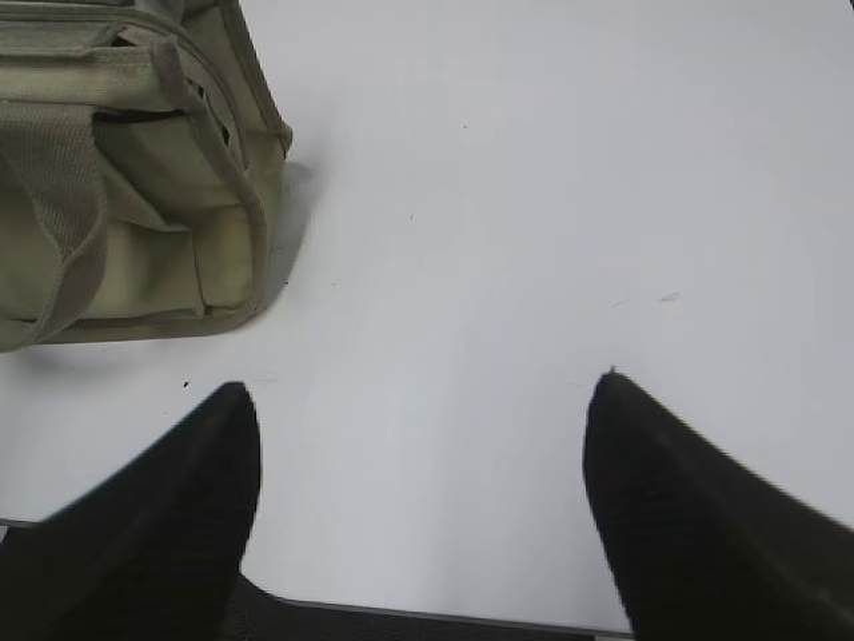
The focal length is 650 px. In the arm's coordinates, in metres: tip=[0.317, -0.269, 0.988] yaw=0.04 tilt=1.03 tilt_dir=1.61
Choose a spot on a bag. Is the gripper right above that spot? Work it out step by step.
Bag: at (135, 175)
Where the gripper would land: (416, 623)
Offset right in the picture: about -0.133 m
Offset up in the picture: about 0.179 m
Picture right, in the arm's axes = (cos(yaw), sin(yaw)) = (cos(0.04), sin(0.04)) = (0.999, 0.040)
Picture up, in the arm's axes = (-sin(yaw), cos(yaw)) = (-0.040, 0.999)
Move = offset right * picture right + offset up * picture up = -0.133 * (0.999, 0.040) + 0.179 * (-0.040, 0.999) = (-0.140, 0.174) m
Target = tip + move = (0.317, -0.269) + (-0.140, 0.174) = (0.177, -0.095) m
Distance to move = sqrt((-0.140)^2 + 0.174^2) = 0.223 m
Lined up (within 0.02 m)? 0.223 >= 0.02, so no
